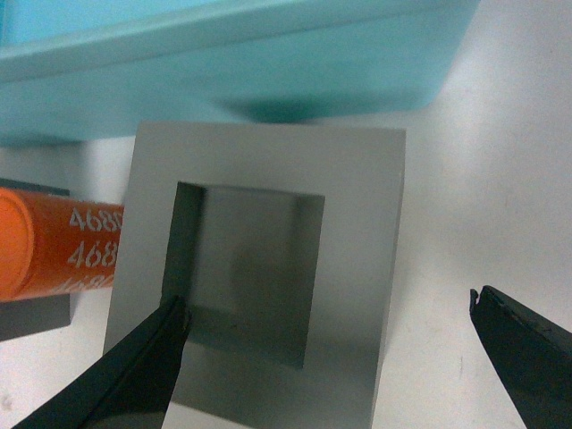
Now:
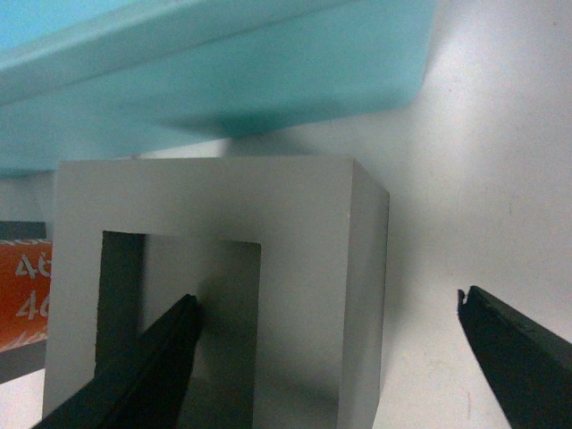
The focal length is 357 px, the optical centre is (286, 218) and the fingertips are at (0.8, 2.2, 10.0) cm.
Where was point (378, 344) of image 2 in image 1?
[387, 308]
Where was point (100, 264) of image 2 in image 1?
[173, 210]
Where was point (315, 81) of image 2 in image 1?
[357, 77]
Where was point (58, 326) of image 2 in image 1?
[127, 262]
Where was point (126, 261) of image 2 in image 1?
[190, 211]
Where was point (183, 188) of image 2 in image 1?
[258, 148]
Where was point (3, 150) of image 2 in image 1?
[54, 114]
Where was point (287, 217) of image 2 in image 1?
[348, 175]
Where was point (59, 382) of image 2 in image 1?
[125, 314]
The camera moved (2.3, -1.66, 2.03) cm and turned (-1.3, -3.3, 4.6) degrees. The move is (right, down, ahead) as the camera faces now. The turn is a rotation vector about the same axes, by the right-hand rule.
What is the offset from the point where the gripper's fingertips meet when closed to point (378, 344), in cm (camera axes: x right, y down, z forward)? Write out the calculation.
Match in image 1: (387, 308)
Lens distortion: small
Without the rotation = (387, 308) rotated by (1.3, 3.3, -4.6) degrees = (416, 292)
Disparity in y = 292 - 344 = -52 px
Pixels from centre = 292 - 218 = 74 px
Depth = (focal length · move down - pixels from centre · move ahead) / disparity = (357 · (-1.66) - 74 · 2.03) / (-52) = (-592.62 - 150.22) / (-52) = -742.84 / (-52) = 14.3 cm
Right of the camera = (x - centre x) · depth / focal length = (378 - 286) · 14.3 / 357 = 3.7 cm
Down from the camera = (y - centre y) · depth / focal length = (344 - 218) · 14.3 / 357 = 5.0 cm
From the fingertips = (right, down, depth) - fingertips = (3.7, 5.0, 14.3) - (0.8, 2.2, 10.0) = (2.9, 2.8, 4.3) cm
Between the fingers? no
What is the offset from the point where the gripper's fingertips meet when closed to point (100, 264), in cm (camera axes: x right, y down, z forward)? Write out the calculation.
Match in image 1: (173, 210)
Lens distortion: small
Without the rotation = (173, 210) rotated by (1.3, 3.3, -4.6) degrees = (195, 210)
Disparity in x = 195 - 100 = 95 px
Pixels from centre = 195 - 286 = -91 px
Depth = (focal length · move right - pixels from centre · move ahead) / disparity = (357 · 2.3 - (-91) · 2.03) / 95 = (821.1 - (-184.73)) / 95 = 1005.83 / 95 = 10.6 cm
Right of the camera = (x - centre x) · depth / focal length = (100 - 286) · 10.6 / 357 = -5.5 cm
Down from the camera = (y - centre y) · depth / focal length = (264 - 218) · 10.6 / 357 = 1.4 cm
From the fingertips = (right, down, depth) - fingertips = (-5.5, 1.4, 10.6) - (0.8, 2.2, 10.0) = (-6.3, -0.8, 0.6) cm
Between the fingers? no
